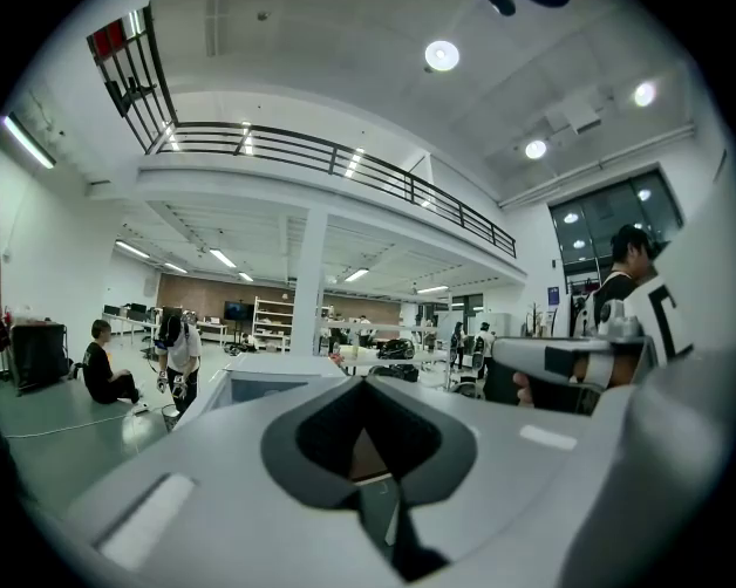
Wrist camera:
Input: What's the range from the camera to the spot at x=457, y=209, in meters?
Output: 2.974 meters
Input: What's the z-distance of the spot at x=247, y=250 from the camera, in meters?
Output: 3.380 meters
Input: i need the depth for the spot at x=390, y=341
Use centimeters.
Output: 223.4 centimeters
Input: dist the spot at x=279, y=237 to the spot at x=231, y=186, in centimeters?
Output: 152.7 centimeters
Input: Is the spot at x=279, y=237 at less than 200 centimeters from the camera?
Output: no
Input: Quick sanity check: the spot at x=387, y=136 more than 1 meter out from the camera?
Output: yes
